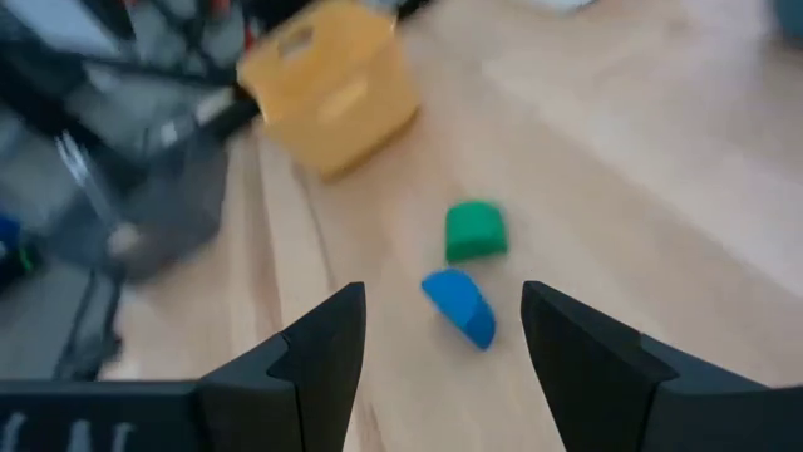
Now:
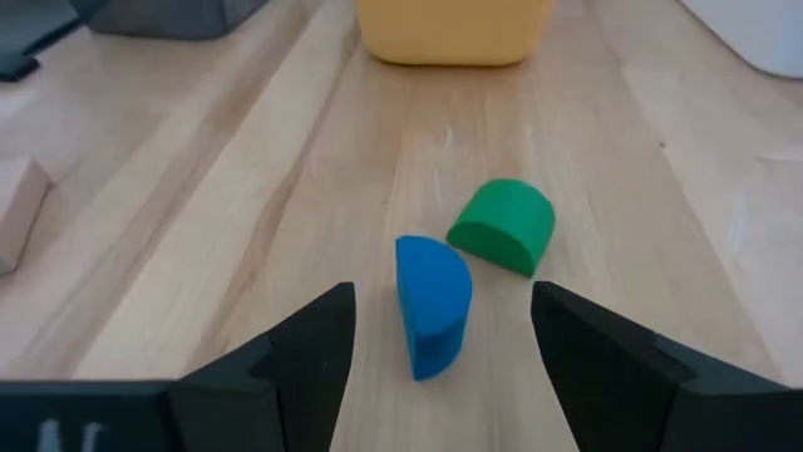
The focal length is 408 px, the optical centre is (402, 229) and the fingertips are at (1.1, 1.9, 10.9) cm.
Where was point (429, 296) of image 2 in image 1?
[458, 303]
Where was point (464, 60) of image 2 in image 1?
[382, 138]
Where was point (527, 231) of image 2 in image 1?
[488, 227]
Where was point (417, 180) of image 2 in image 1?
[407, 235]
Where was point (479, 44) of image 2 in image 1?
[384, 124]
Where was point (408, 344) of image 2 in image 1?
[465, 335]
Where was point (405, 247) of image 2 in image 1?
[429, 286]
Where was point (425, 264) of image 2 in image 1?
[445, 287]
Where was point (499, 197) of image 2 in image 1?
[460, 219]
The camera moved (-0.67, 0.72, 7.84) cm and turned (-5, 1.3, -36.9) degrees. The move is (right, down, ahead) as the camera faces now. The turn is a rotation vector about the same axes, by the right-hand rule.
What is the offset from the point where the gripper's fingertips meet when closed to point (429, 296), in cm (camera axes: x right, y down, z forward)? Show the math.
In image 1: (458, 303)
Lens distortion: small
Without the rotation = (458, 303) rotated by (5, -1.3, 36.9) degrees = (405, 285)
Disparity in x = 405 - 429 = -24 px
Pixels from centre = 405 - 402 = 3 px
Depth = (focal length * move right - pixels from centre * move ahead) / disparity = (408 * (-0.67) - 3 * 7.84) / (-24) = (-273.36 - 23.52) / (-24) = -296.88 / (-24) = 12.4 cm
Right of the camera = (x - centre x) * depth / focal length = (429 - 402) * 12.4 / 408 = 0.8 cm
Down from the camera = (y - centre y) * depth / focal length = (296 - 229) * 12.4 / 408 = 2.0 cm
Offset = (right, down, depth) - fingertips = (0.8, 2.0, 12.4) - (1.1, 1.9, 10.9) = (-0.3, 0.1, 1.5) cm
If I closed now, would that point be between the fingertips? maybe
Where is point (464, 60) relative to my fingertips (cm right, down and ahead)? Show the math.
In image 1: (382, 138)
Lens distortion: small
Without the rotation = (382, 138) rotated by (5, -1.3, 36.9) degrees = (444, 106)
Disparity in y = 106 - 60 = 46 px
Pixels from centre = 106 - 229 = -123 px
Depth = (focal length * move down - pixels from centre * move ahead) / disparity = (408 * 0.72 - (-123) * 7.84) / 46 = (293.76 - (-964.32)) / 46 = 1258.08 / 46 = 27.3 cm
Right of the camera = (x - centre x) * depth / focal length = (464 - 402) * 27.3 / 408 = 4.1 cm
Down from the camera = (y - centre y) * depth / focal length = (60 - 229) * 27.3 / 408 = -11.3 cm
Offset = (right, down, depth) - fingertips = (4.1, -11.3, 27.3) - (1.1, 1.9, 10.9) = (3.0, -13.2, 16.4) cm
If I closed now, would that point be between the fingertips? no
